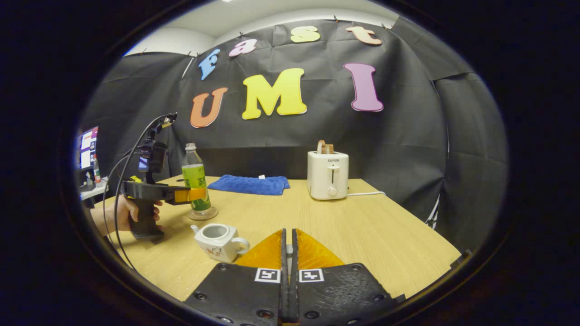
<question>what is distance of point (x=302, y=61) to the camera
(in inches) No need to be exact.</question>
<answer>23</answer>
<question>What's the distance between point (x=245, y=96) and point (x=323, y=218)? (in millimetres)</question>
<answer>789</answer>
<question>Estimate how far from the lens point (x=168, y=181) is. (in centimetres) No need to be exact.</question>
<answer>61</answer>
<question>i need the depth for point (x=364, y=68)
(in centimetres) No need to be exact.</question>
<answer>48</answer>
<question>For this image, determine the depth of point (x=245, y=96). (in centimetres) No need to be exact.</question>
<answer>71</answer>
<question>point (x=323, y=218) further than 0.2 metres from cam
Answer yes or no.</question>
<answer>yes</answer>
